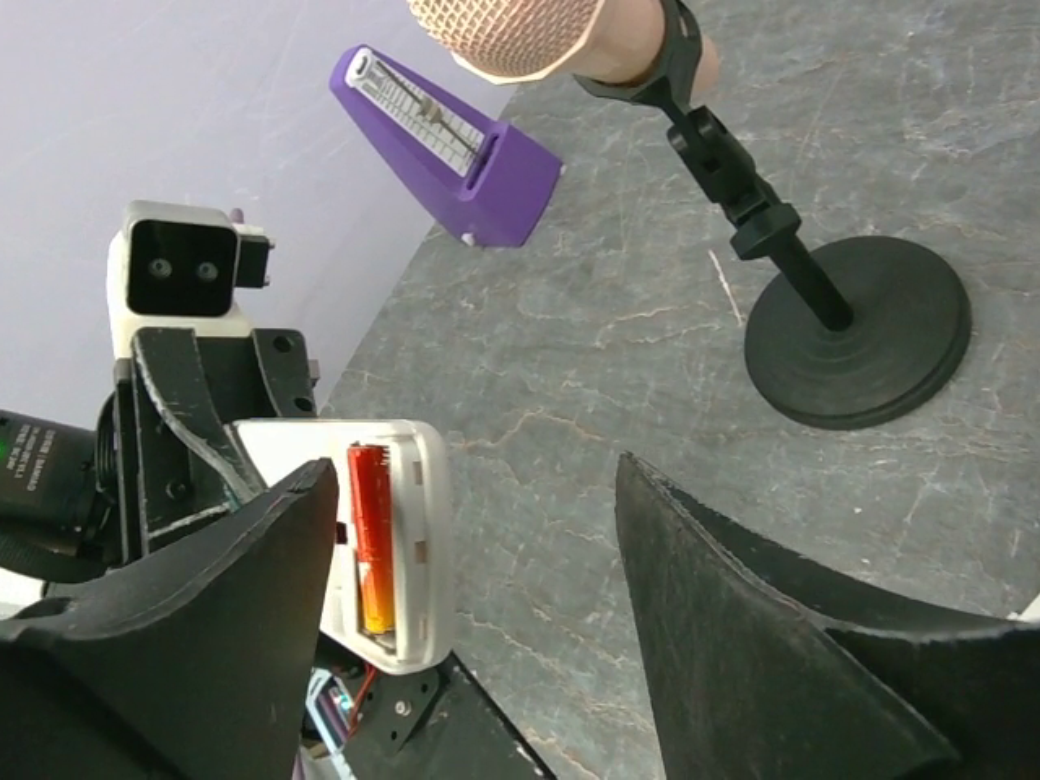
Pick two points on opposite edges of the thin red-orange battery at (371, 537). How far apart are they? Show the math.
True span ≈ 4.2 cm
Edges: (368, 445), (376, 633)
Span in the image = √((376 - 368)² + (633 - 445)²) = 188 px
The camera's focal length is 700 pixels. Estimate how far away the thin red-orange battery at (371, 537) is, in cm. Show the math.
Distance from the camera = focal length × true span / span in the image = 700 × 4.2 / 188 = 15.6 cm
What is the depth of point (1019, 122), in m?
0.377
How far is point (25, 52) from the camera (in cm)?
55.8
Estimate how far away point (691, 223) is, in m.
0.506
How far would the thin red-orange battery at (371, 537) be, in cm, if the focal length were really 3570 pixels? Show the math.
Distance from the camera = focal length × true span / span in the image = 3570 × 4.2 / 188 = 79.8 cm
